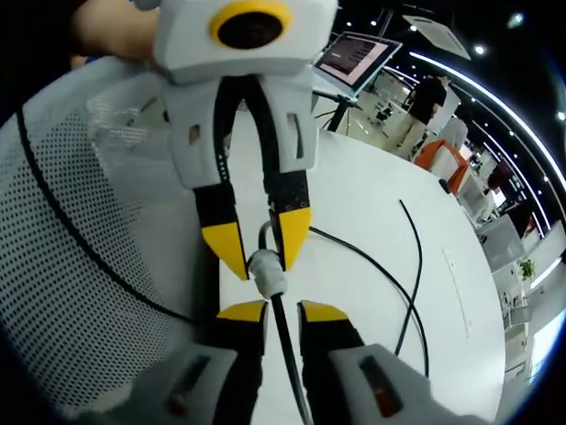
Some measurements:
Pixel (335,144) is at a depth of 54 centimeters.
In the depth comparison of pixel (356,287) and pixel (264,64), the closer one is pixel (264,64).
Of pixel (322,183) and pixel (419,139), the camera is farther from pixel (419,139).
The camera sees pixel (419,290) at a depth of 29 centimeters.
